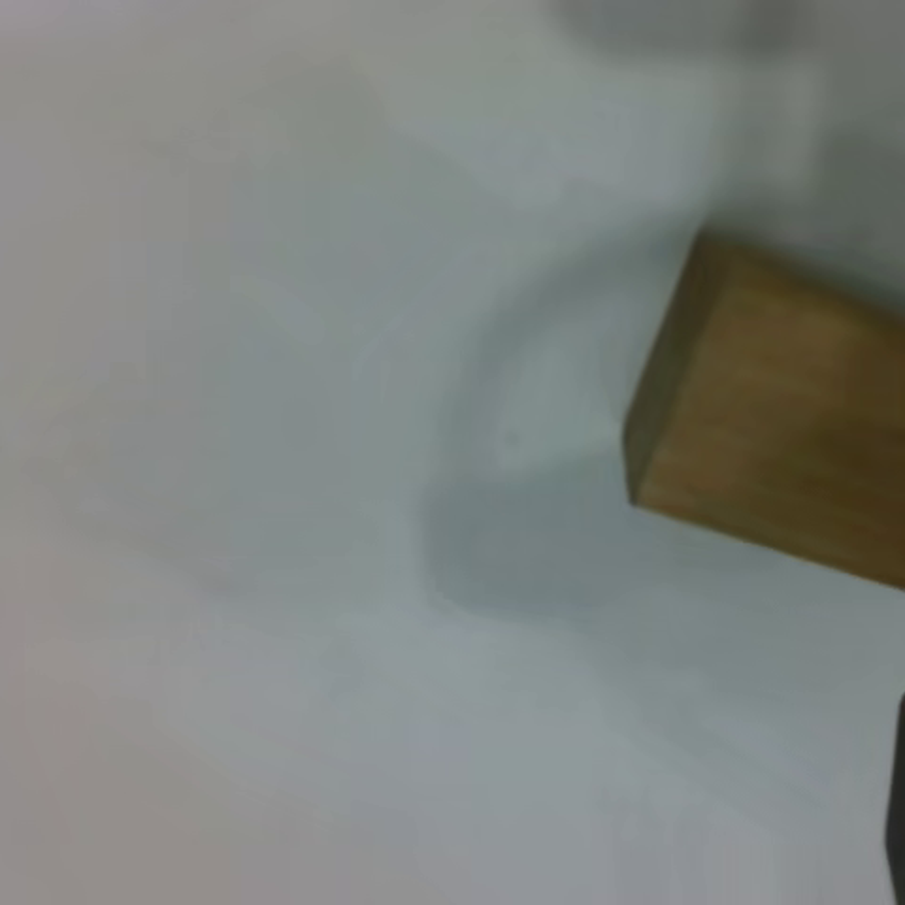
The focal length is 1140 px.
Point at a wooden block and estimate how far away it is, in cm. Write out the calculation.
Position in the image: (815, 425)
Edges: (800, 554), (878, 308)
Span in the image = √((878 − 800)² + (554 − 308)²) = 258 px
True span ≈ 3.5 cm
Distance from the camera = focal length × true span ÷ span in the image = 1140 × 3.5 ÷ 258 = 15.5 cm
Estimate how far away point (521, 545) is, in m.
0.180
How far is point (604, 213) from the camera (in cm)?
16.0
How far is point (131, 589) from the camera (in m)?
0.181
